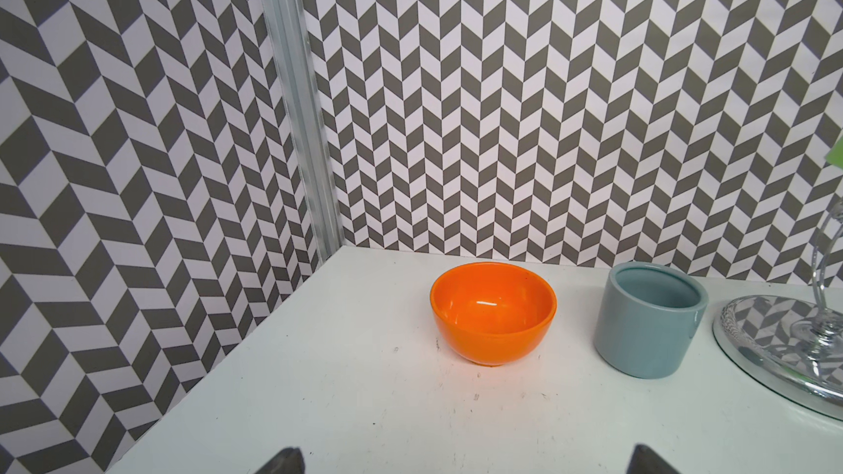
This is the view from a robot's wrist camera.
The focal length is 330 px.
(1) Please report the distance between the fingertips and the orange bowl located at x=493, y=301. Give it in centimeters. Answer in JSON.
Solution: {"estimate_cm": 29.7}
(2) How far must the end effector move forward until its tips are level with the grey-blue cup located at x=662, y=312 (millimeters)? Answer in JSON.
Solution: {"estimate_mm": 158}
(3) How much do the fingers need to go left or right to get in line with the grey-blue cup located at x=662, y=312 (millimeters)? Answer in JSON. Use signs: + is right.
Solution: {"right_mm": 179}
